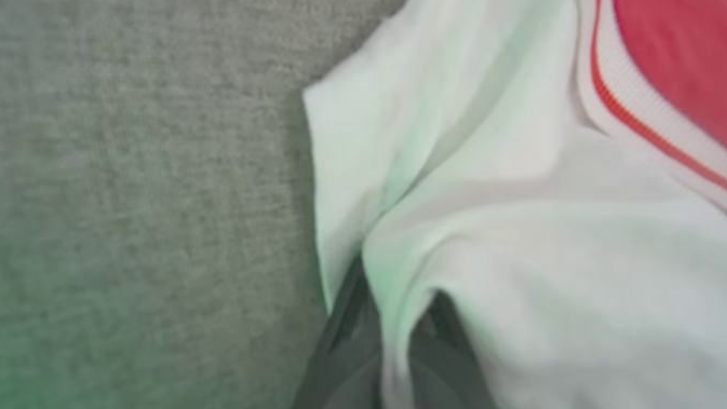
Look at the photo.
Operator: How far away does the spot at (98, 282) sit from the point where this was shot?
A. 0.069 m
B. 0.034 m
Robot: A
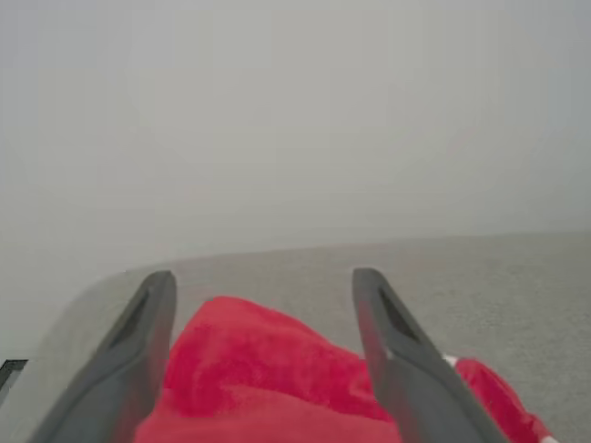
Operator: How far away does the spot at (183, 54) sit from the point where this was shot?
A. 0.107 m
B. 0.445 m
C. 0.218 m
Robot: B
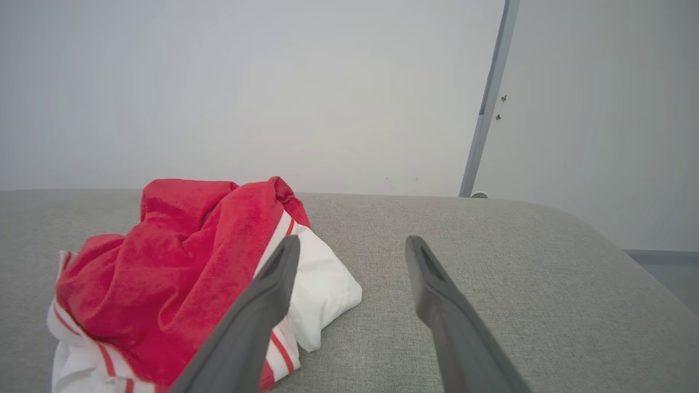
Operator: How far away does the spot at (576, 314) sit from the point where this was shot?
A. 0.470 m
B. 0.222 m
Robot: B
